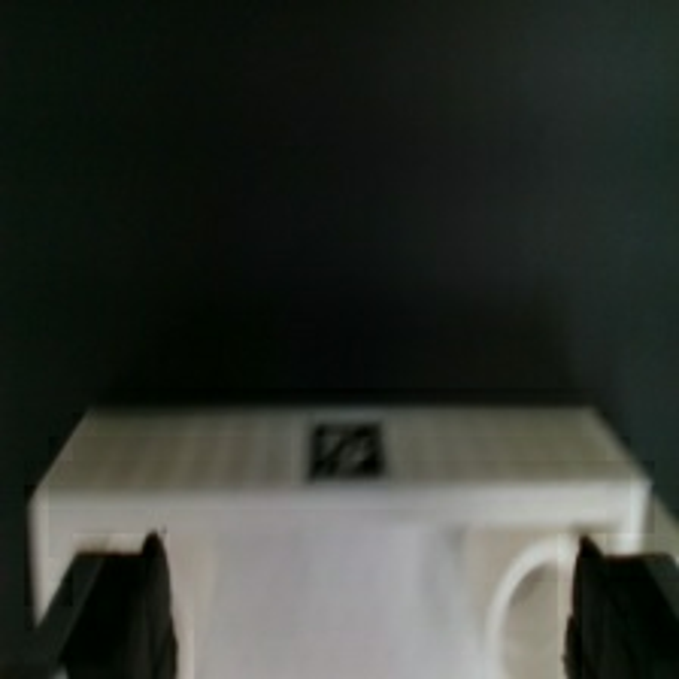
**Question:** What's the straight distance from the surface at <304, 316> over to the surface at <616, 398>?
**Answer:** My estimate is 106mm.

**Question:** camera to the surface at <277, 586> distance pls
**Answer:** Looks like 164mm.

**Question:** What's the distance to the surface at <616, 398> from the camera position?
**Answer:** That's 161mm.

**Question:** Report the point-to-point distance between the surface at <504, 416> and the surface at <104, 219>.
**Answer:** 129mm or so.

